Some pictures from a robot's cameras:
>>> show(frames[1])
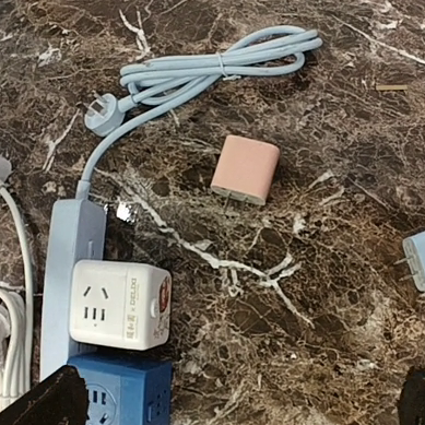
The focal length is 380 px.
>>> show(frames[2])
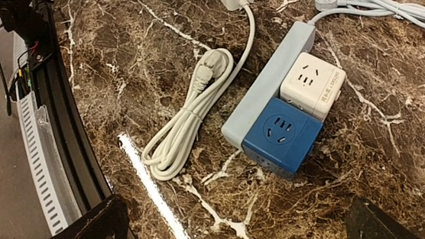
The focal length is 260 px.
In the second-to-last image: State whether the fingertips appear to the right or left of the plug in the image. right
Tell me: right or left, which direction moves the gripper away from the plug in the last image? left
